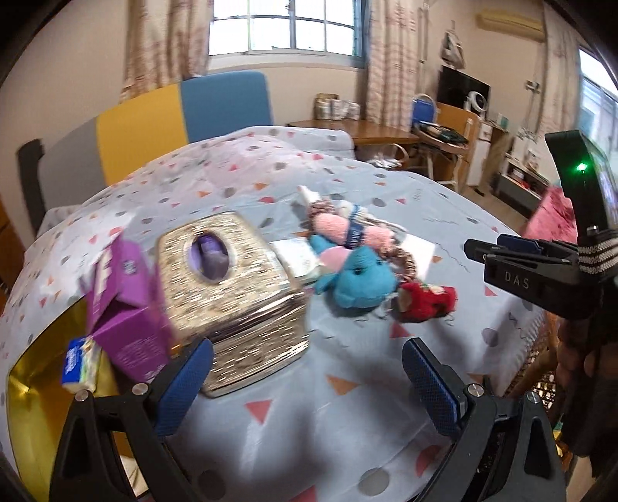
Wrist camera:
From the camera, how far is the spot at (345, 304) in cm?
26.9 cm
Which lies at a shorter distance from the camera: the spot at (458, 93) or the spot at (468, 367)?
the spot at (468, 367)
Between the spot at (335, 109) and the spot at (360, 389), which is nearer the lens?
the spot at (360, 389)
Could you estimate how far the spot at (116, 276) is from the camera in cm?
13.5 cm
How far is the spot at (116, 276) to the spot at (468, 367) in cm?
35.6 cm
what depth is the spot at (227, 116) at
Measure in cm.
77.9 cm
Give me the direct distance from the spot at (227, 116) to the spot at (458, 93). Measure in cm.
215.7 cm
